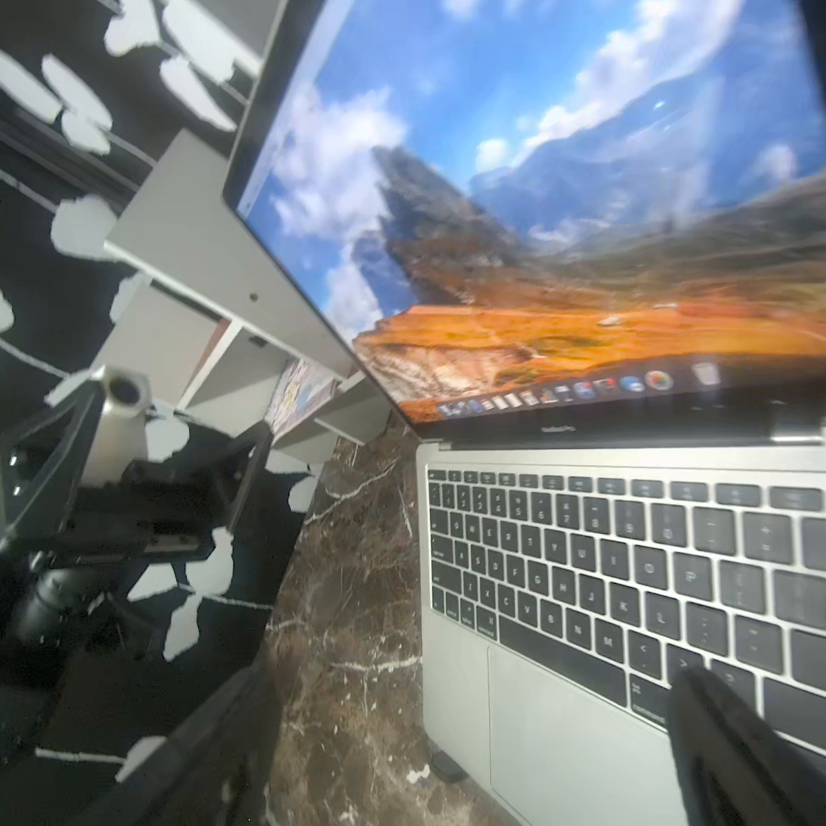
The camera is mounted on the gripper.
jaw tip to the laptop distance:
13.7 cm
